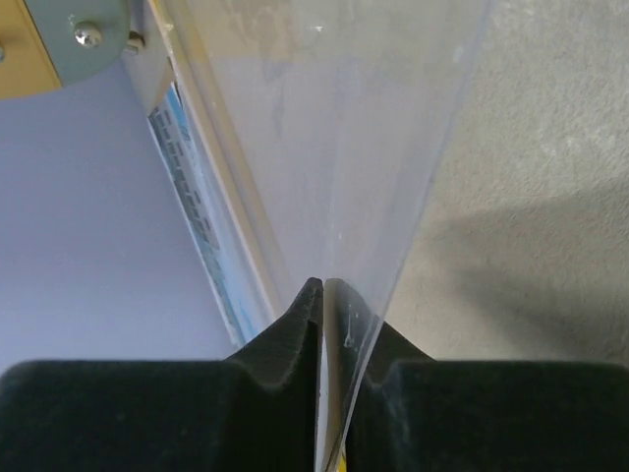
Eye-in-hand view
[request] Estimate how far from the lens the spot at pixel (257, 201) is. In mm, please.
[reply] 309 millimetres
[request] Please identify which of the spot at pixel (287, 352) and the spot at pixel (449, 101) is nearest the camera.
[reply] the spot at pixel (287, 352)
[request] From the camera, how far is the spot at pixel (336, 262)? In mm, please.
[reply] 230 millimetres
